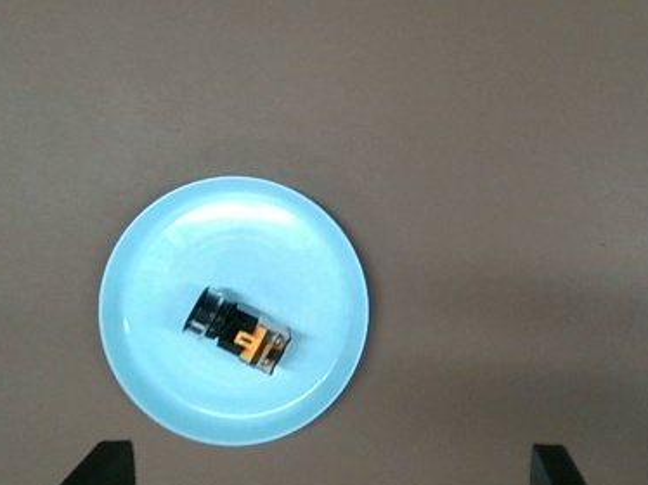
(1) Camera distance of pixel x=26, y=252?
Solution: approximately 498 mm
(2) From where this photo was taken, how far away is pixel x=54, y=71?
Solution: approximately 494 mm
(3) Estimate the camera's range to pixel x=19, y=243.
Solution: approximately 499 mm
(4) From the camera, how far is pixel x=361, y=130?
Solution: approximately 480 mm
